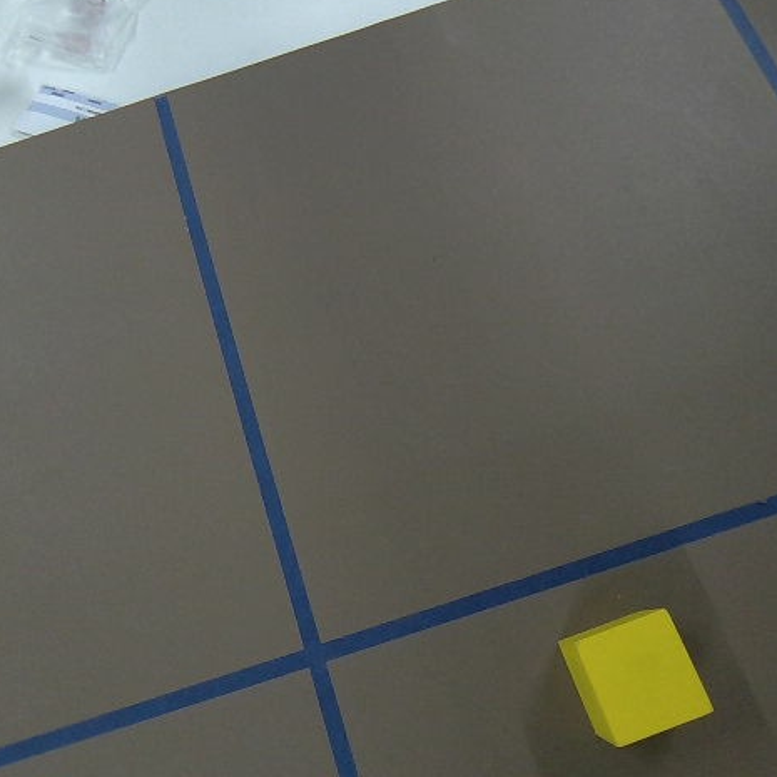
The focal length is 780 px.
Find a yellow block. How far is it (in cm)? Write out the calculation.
Position in the image: (642, 689)
Opposite edges: (582, 698), (687, 656)
Size in the image = √((687 - 582)² + (698 - 656)²) = 113 px
Real size ≈ 5.7 cm
Depth = focal length × real size / size in the image = 780 × 5.7 / 113 = 39.3 cm
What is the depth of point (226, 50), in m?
0.665
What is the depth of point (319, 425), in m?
0.480
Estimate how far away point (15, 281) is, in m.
0.532
